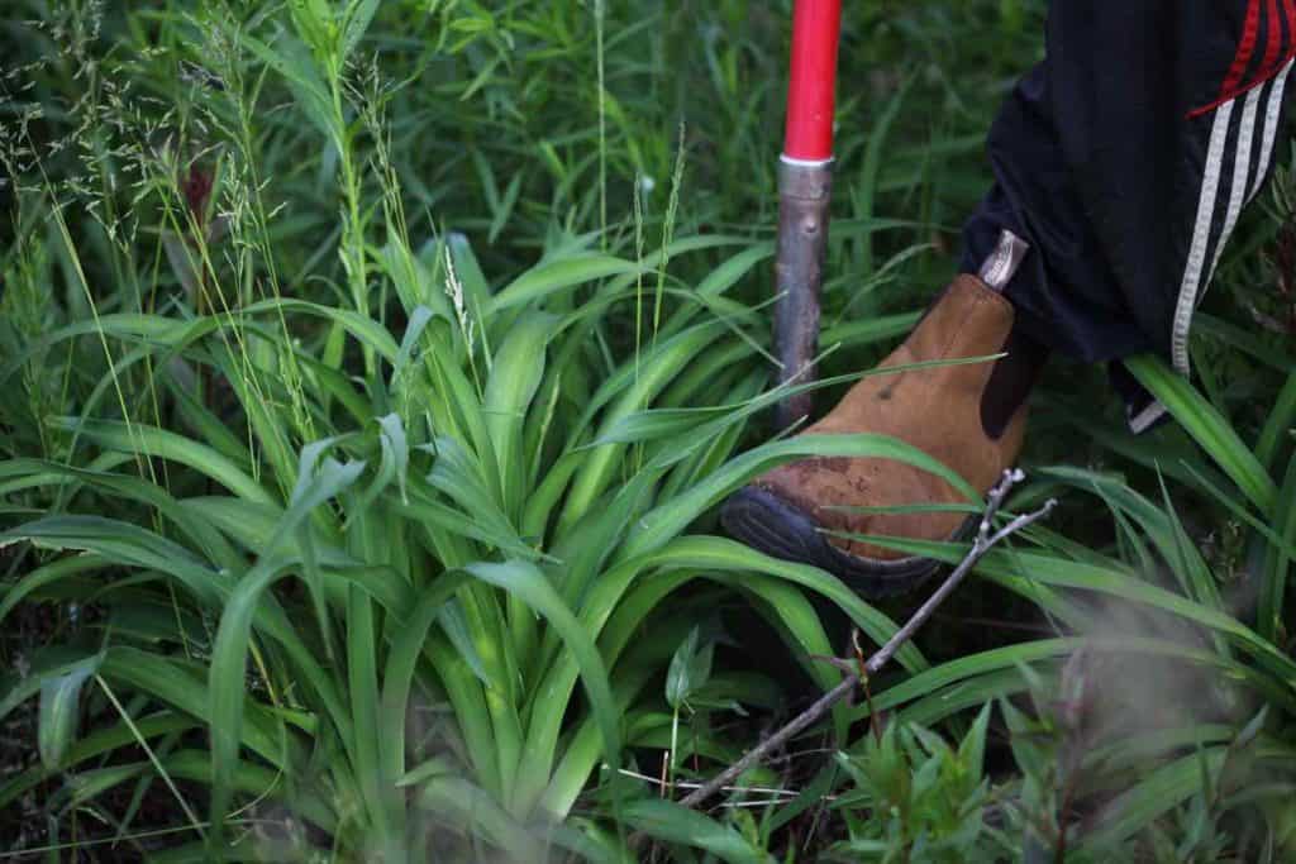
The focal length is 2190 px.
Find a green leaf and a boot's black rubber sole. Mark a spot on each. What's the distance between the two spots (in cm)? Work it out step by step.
Green leaf: at (1206, 429), depth ~ 136.5 cm
Boot's black rubber sole: at (814, 548), depth ~ 133.5 cm
Gap in the image plane ~ 25.8 cm
Depth gap = 136.5 - 133.5 = 3.0 cm
Distance = sqrt(gap in the image plane**2 + depth gap**2) = sqrt(25.8**2 + 3.0**2) = 26.0 cm
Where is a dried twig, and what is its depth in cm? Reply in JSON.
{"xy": [892, 644], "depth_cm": 124.5}
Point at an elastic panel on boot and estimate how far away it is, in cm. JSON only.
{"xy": [1011, 381], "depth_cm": 143.9}
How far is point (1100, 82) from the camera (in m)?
1.333
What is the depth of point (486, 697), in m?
1.295
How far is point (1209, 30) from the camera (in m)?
1.292
